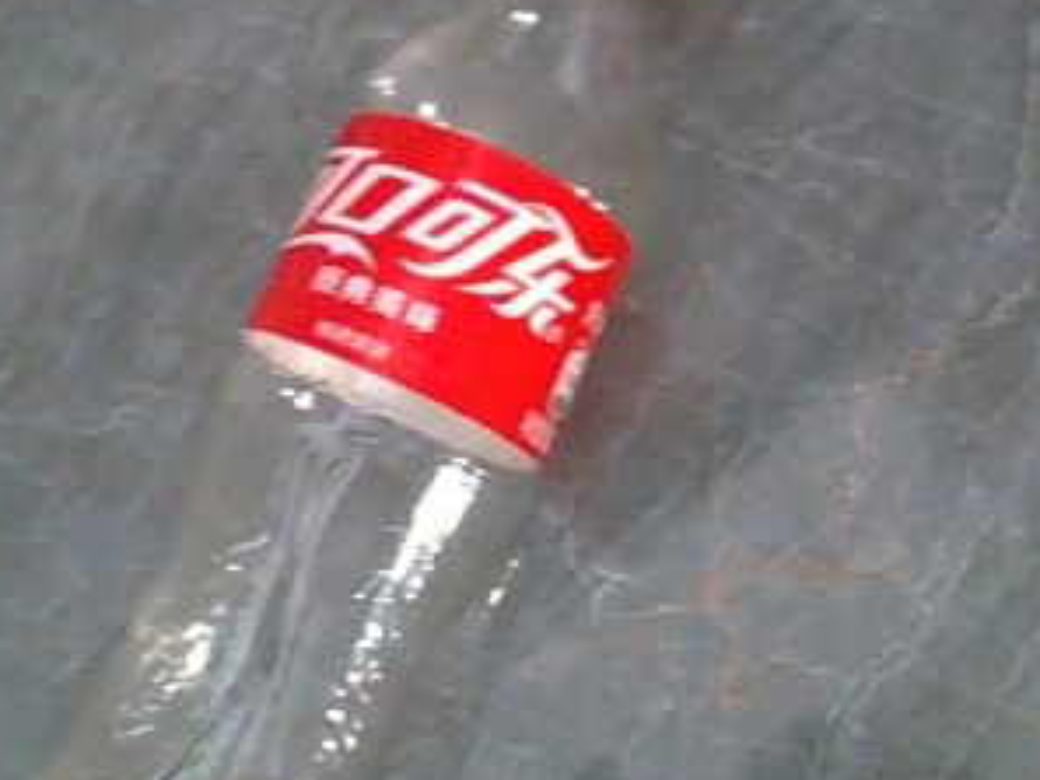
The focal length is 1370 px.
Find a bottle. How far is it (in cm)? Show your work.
Location: (442, 281)
Edge pixels: (229, 367), (527, 500)
Size in pixels = sqrt((527 - 229)^2 + (500 - 367)^2) = 326 px
True size: about 5.9 cm
Distance = focal length * true size / size in pixels = 1370 * 5.9 / 326 = 24.8 cm
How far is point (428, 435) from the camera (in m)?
0.235
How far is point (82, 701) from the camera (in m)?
0.287
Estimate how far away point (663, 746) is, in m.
0.262
